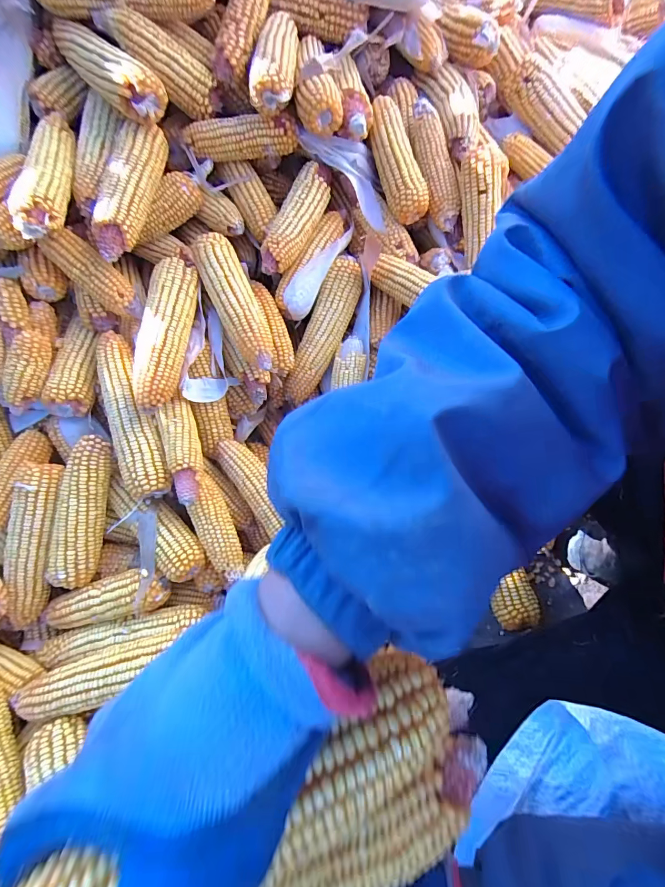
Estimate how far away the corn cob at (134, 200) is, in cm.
49.6
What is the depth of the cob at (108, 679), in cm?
44.1
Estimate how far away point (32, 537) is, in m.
0.469
